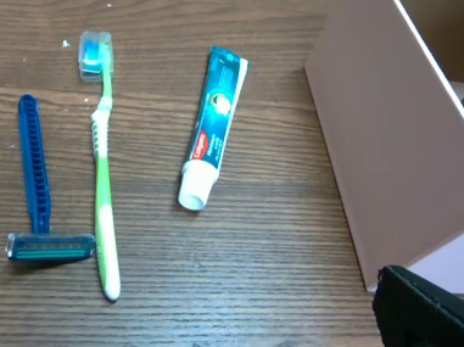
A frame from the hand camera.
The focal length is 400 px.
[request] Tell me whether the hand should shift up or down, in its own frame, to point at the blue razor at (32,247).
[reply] down
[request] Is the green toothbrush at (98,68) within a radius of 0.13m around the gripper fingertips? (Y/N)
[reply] N
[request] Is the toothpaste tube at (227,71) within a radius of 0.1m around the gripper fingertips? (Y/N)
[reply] N
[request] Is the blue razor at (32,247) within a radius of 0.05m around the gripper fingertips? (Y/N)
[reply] N
